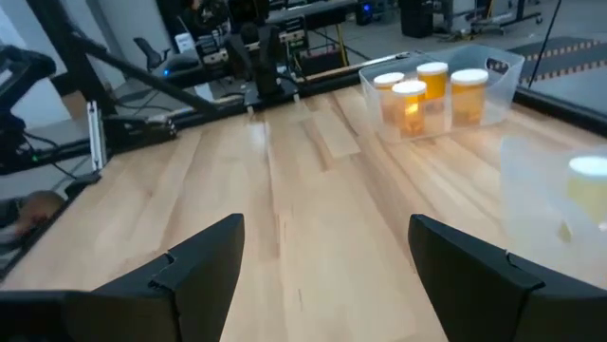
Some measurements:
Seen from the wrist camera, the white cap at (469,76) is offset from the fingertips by 21.3cm right.
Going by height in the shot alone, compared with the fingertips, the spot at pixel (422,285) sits lower.
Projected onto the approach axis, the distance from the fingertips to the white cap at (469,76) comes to 33.3cm.
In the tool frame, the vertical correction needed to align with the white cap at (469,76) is 3.3cm up.
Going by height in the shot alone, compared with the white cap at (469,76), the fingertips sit lower.
